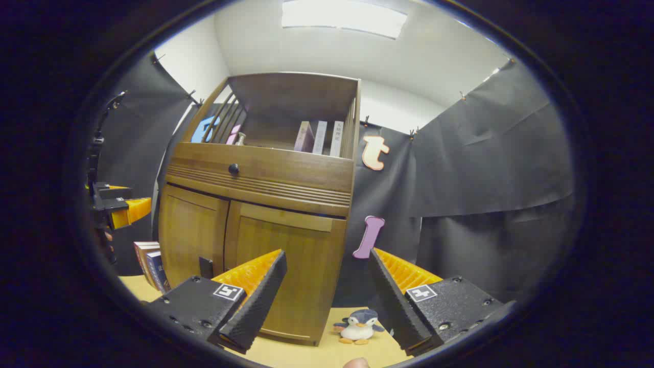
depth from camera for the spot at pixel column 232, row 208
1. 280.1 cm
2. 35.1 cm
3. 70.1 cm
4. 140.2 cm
2.
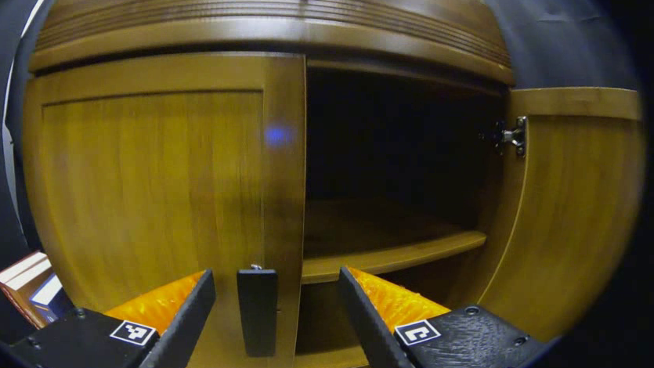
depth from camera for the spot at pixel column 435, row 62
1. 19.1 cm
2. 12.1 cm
1.
